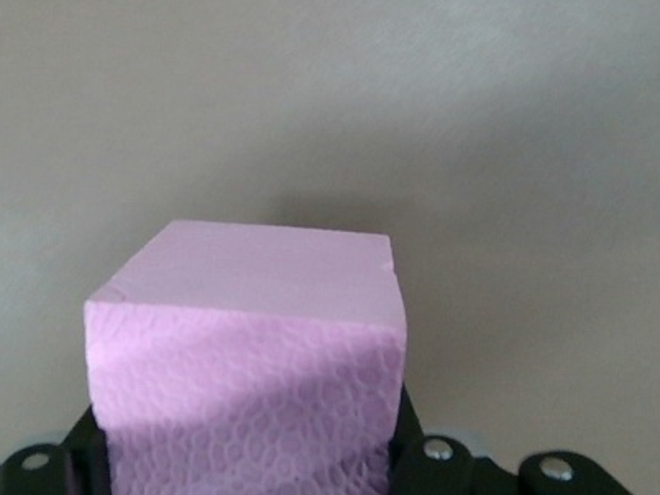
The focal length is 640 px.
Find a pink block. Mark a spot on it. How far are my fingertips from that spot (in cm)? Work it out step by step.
Where the fingertips would meet: pixel (257, 387), depth ≈ 16.4 cm
Pink block: pixel (247, 346), depth ≈ 11.9 cm
Forward = object depth - fingertip depth = 11.9 - 16.4 = -4.5 cm
Right of the fingertips ≈ 0.1 cm
Down from the fingertips ≈ -2.4 cm
Distance = √(forward² + right² + down²) = √((-4.5)² + 0.1² + (-2.4)²) = 5.1 cm
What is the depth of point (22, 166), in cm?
31.2
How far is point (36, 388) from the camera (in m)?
0.320
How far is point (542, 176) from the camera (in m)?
0.272
